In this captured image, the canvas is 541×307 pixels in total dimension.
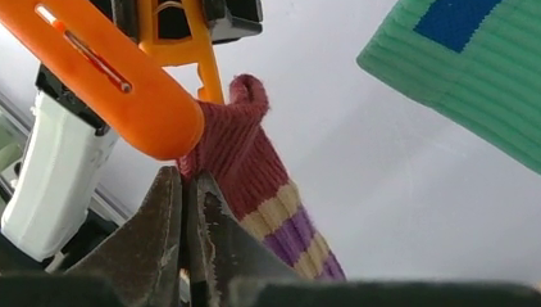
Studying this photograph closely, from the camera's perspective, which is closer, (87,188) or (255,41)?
(87,188)

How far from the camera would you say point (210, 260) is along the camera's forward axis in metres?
0.08

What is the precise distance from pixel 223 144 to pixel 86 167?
0.30 metres

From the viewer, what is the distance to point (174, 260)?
0.285 feet

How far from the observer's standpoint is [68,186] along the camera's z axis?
42.0 cm

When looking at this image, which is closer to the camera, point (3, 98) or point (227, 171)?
point (227, 171)

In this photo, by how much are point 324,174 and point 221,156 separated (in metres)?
0.61

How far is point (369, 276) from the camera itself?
2.619 feet

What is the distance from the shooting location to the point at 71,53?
0.11 meters

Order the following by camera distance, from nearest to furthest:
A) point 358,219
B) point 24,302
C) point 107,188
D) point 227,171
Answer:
point 24,302, point 227,171, point 358,219, point 107,188

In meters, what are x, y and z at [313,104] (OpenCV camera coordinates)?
(0.051, -0.062, 0.706)

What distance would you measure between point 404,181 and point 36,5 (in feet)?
2.10

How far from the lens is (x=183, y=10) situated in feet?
0.49

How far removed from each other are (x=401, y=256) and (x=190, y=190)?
68.2 cm

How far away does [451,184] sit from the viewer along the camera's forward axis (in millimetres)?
698

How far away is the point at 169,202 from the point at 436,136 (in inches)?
23.79

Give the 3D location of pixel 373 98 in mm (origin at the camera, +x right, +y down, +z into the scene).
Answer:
(119, -66, 677)

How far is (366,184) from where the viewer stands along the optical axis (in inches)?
28.89

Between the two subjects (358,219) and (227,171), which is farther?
(358,219)

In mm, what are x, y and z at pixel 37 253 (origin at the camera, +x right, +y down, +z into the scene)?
(-204, 88, 469)

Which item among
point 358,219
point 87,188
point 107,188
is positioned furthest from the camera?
point 107,188

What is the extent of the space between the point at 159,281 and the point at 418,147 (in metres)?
0.64

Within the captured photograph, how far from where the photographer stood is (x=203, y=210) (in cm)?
10.7
